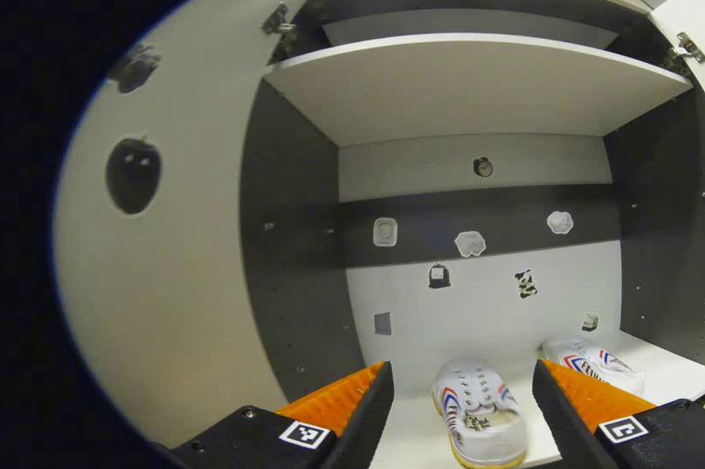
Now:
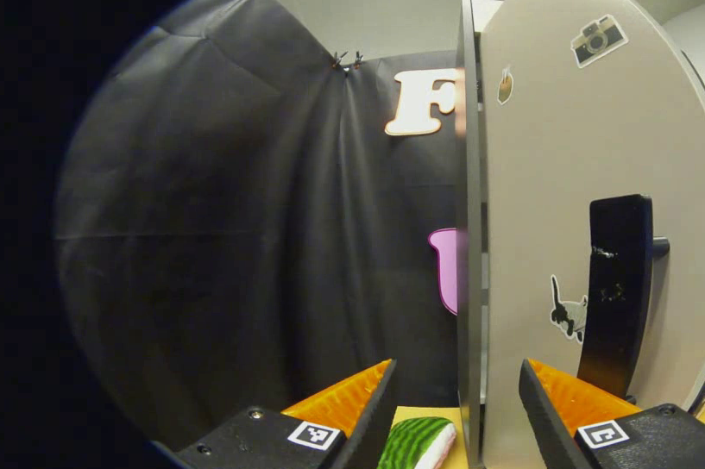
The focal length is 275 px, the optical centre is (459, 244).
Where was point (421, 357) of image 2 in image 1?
hidden
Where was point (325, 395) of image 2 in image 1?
on the gripper
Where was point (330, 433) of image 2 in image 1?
on the gripper
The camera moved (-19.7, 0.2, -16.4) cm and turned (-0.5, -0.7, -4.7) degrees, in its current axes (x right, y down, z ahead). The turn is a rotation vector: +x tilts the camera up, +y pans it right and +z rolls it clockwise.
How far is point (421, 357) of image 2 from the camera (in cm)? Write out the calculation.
Same point in image 1: hidden, so can't triangulate
Depth by eye ≈ 79.6 cm
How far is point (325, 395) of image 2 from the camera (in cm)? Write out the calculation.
Same point in image 1: it moves with the camera, so can't triangulate
Depth by eye ≈ 9.1 cm
